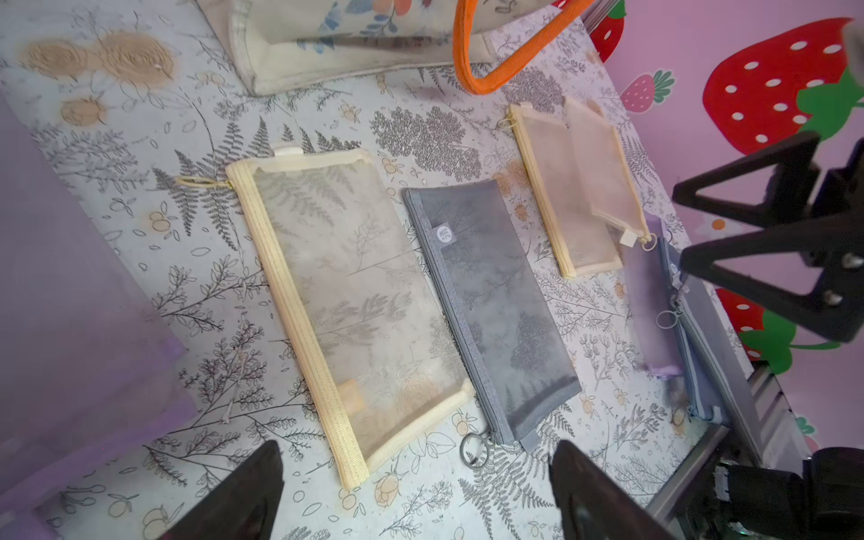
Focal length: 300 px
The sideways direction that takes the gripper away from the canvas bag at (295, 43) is right.
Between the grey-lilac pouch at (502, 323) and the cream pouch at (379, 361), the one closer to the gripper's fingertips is the cream pouch.
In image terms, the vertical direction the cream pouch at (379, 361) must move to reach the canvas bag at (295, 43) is up.
